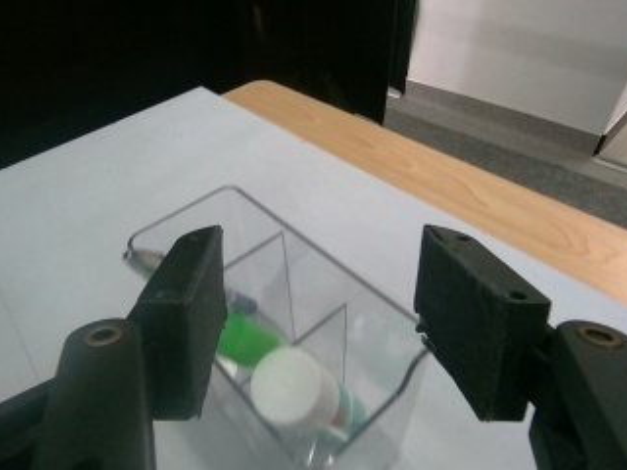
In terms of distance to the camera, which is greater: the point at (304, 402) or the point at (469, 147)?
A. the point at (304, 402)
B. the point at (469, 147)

B.

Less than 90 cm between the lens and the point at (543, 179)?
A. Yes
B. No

B.

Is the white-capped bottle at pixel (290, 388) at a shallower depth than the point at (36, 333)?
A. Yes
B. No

A.

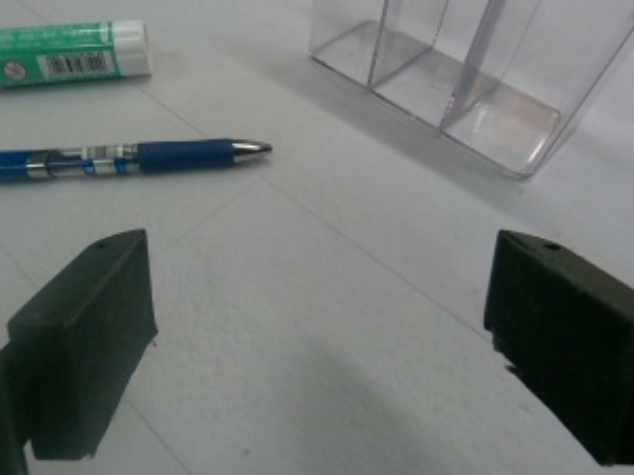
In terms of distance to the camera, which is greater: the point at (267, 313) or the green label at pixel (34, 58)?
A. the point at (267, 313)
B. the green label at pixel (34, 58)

B.

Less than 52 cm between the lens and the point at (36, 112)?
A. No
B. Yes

B.

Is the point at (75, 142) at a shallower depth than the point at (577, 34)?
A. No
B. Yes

A.

